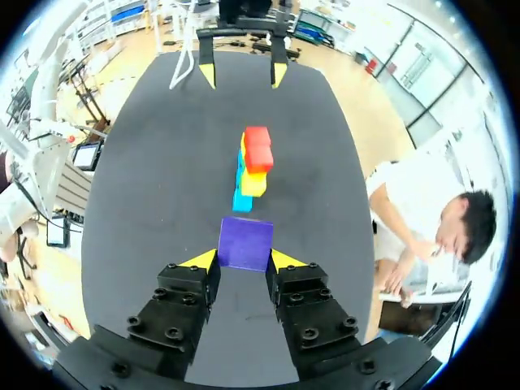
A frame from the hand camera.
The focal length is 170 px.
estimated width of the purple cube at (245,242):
3 cm.
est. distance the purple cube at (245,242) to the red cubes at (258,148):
16 cm.
